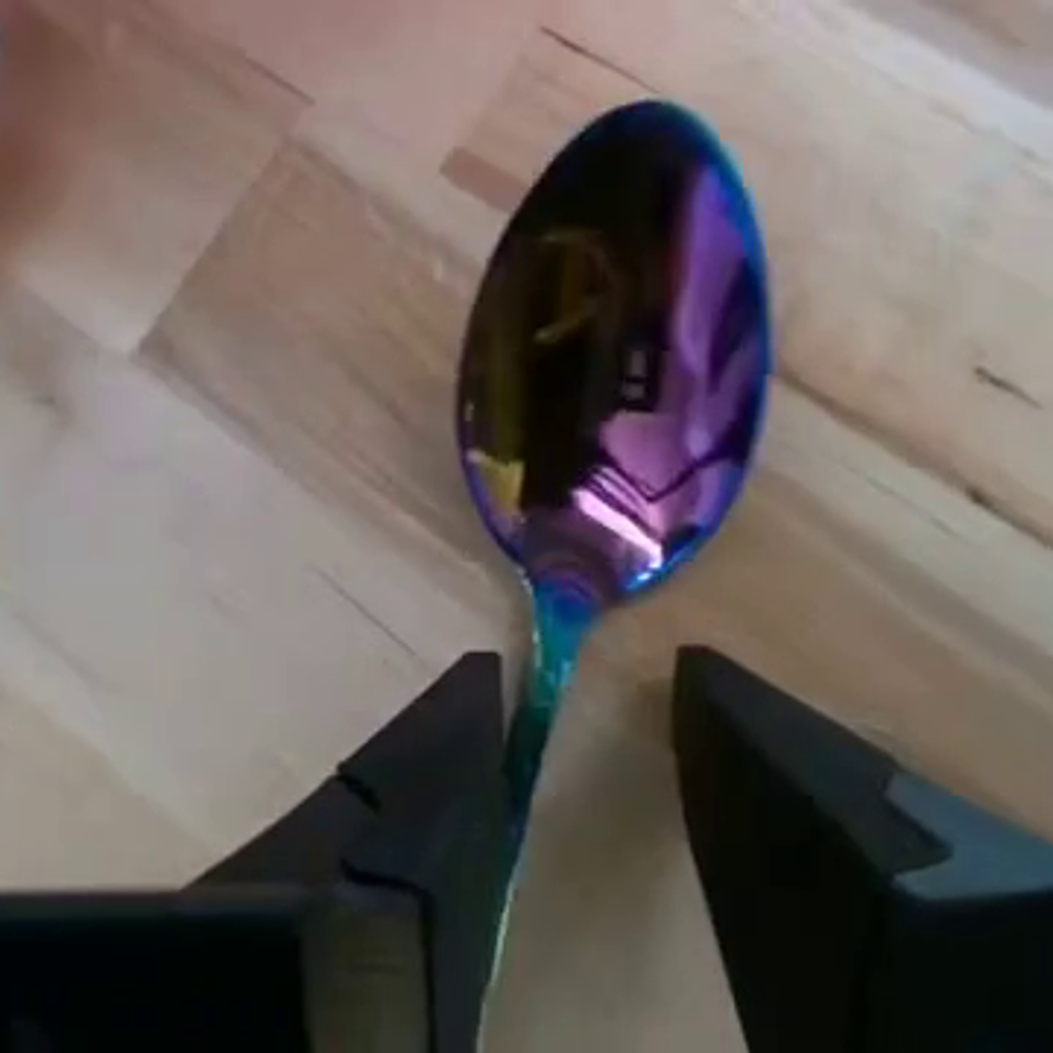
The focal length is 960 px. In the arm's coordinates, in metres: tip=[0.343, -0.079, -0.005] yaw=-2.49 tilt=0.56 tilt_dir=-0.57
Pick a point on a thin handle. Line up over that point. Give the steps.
Thin handle: pixel (539, 688)
Spot straight below the gripper: (601, 689)
Error right in the picture ~ -0.007 m
Error up in the picture ~ 0.000 m
Picture right, in the arm's axes = (cos(yaw), sin(yaw)) = (cos(-2.49), sin(-2.49)) = (-0.795, -0.606)
Picture up, in the arm's axes = (-sin(yaw), cos(yaw)) = (0.606, -0.795)
Move = error right * picture right + error up * picture up = -0.007 * (-0.795, -0.606) + 0.000 * (0.606, -0.795) = (0.006, 0.004) m
Goal = tip + move = (0.343, -0.079) + (0.006, 0.004) = (0.349, -0.075) m
Length of the move = sqrt(0.006**2 + 0.004**2) = 0.007 m
Lined up to begin with (within 0.02 m)? 0.007 < 0.02, so yes
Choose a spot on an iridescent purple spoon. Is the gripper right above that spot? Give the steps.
Iridescent purple spoon: pixel (615, 349)
Spot straight below the gripper: (601, 689)
Error right in the picture ~ 0.004 m
Error up in the picture ~ 0.036 m
Picture right, in the arm's axes = (cos(yaw), sin(yaw)) = (cos(-2.49), sin(-2.49)) = (-0.795, -0.606)
Picture up, in the arm's axes = (-sin(yaw), cos(yaw)) = (0.606, -0.795)
Move = error right * picture right + error up * picture up = 0.004 * (-0.795, -0.606) + 0.036 * (0.606, -0.795) = (0.019, -0.031) m
Goal = tip + move = (0.343, -0.079) + (0.019, -0.031) = (0.362, -0.110) m
Length of the move = sqrt(0.019**2 + (-0.031)**2) = 0.036 m
Lined up (within 0.02 m)? 0.036 >= 0.02, so no
